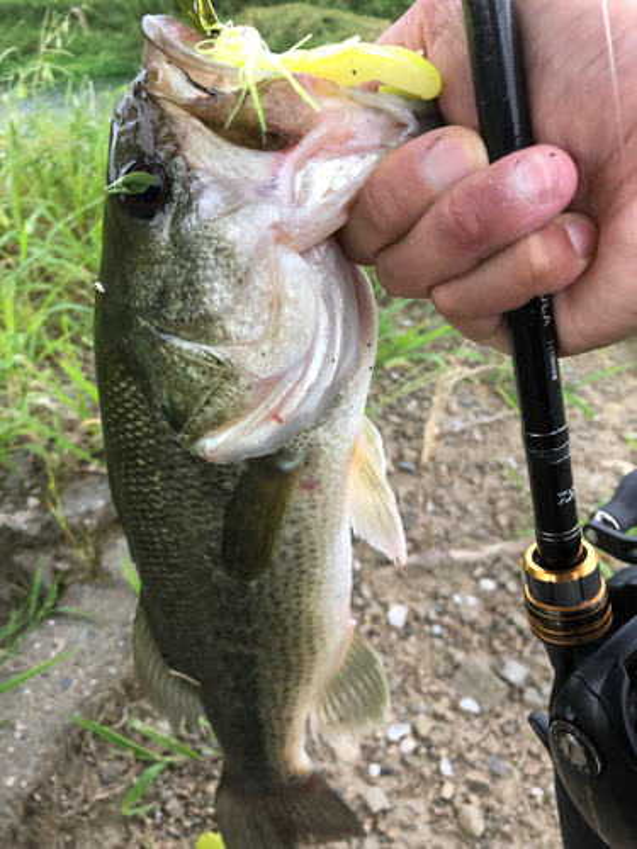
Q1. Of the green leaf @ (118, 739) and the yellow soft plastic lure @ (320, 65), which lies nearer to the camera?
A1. The yellow soft plastic lure.

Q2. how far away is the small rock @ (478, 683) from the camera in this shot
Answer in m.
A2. 0.593 m.

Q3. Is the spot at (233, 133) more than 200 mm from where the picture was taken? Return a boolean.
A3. True

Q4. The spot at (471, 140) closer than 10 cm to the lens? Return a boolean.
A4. False

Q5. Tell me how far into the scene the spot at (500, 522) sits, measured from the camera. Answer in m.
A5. 0.677 m.

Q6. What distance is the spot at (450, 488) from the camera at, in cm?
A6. 70.0 cm.

